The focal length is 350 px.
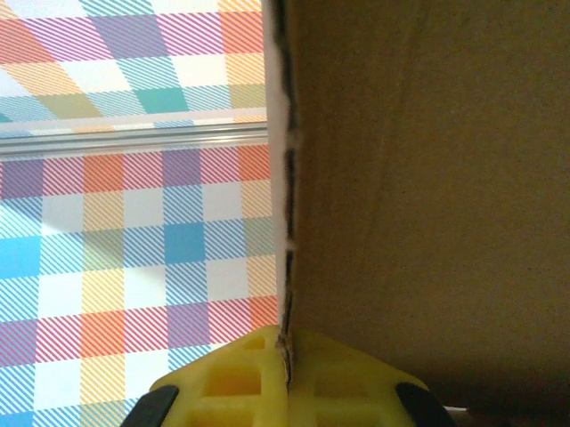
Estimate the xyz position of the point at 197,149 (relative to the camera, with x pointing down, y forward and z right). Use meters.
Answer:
(-0.152, 0.817, -0.195)

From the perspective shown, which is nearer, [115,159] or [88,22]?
[88,22]

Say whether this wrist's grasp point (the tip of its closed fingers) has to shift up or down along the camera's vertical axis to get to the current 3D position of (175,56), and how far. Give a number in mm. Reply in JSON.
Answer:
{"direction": "up", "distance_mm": 292}

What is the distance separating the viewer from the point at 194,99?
691mm

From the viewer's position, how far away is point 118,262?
751 millimetres

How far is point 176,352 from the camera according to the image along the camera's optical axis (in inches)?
28.27

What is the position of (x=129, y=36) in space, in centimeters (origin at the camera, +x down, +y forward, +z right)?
(-26.4, 51.1, -22.3)

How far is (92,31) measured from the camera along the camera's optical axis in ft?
1.629

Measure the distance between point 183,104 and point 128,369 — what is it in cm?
55.0

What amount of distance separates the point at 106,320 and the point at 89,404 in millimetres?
161

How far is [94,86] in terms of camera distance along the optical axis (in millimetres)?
619

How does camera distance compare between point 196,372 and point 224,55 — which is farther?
point 224,55

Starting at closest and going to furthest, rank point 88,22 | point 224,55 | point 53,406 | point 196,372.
point 196,372
point 88,22
point 224,55
point 53,406

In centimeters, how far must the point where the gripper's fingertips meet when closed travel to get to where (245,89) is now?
65.0

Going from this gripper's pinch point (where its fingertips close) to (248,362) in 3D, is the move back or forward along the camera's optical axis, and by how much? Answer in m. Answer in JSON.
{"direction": "back", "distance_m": 0.021}

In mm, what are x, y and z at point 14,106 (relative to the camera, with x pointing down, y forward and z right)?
(-204, 652, -501)

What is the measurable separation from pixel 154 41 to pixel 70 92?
0.217 metres

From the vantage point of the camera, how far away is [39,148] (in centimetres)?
77.3

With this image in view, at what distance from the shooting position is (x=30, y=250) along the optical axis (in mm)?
745

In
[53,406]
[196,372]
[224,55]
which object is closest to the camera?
[196,372]

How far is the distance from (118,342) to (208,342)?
0.604ft

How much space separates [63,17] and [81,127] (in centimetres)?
32.8

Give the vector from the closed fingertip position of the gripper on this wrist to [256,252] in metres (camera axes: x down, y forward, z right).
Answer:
(0.048, 0.682, -0.056)

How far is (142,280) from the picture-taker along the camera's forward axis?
0.746m

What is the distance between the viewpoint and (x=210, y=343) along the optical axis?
0.726 metres

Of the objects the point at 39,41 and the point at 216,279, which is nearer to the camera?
the point at 39,41

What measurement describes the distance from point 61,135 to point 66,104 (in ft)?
0.444
